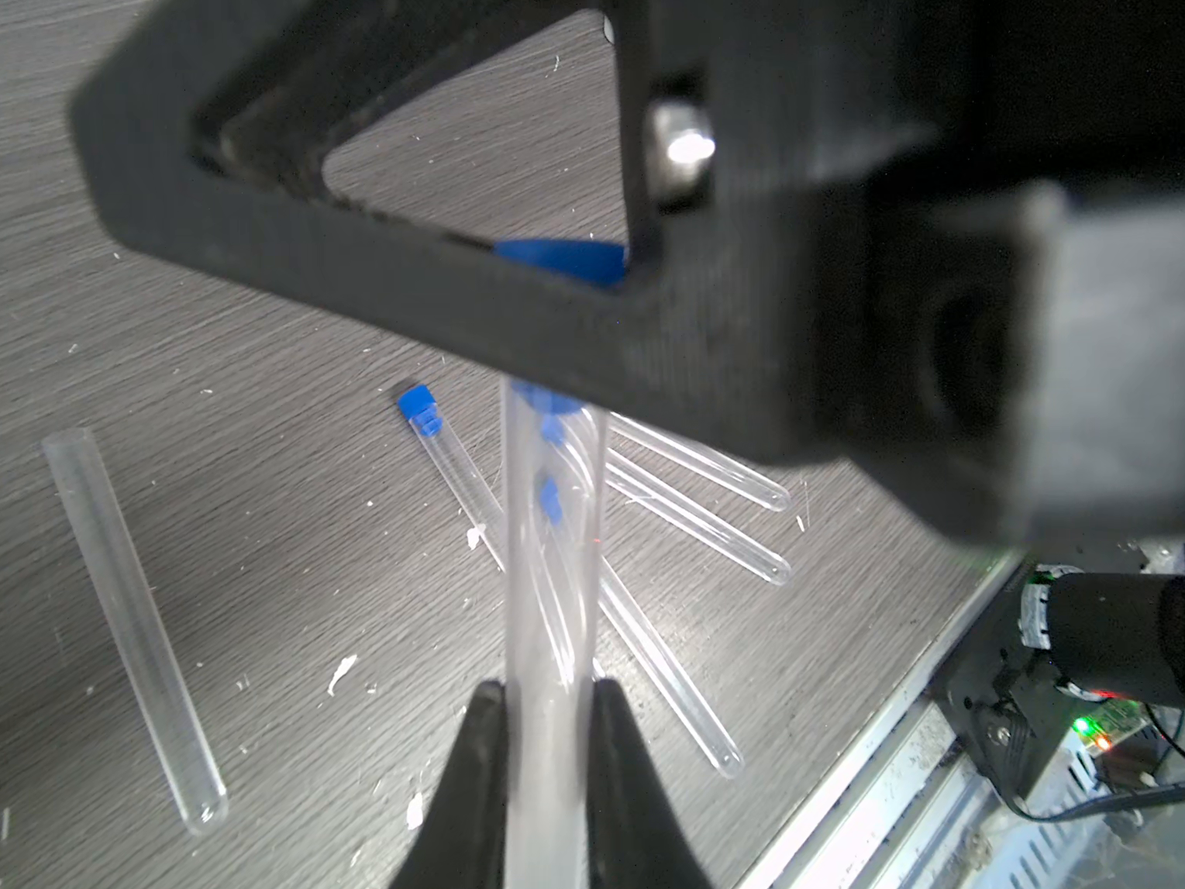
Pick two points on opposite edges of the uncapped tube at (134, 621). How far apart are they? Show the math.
Physical span ≈ 15.0 cm
Endpoints: (63, 432), (210, 824)
Apparent span = √((210 − 63)² + (824 − 432)²) = 419 px
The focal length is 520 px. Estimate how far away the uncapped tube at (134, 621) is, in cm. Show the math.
Distance = focal length × physical span ÷ apparent span = 520 × 15.0 ÷ 419 = 18.6 cm
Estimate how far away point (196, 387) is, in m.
0.224
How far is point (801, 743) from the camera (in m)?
0.263
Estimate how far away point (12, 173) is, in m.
0.225
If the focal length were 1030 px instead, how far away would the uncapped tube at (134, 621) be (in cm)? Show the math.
Distance = focal length × physical span ÷ apparent span = 1030 × 15.0 ÷ 419 = 36.9 cm
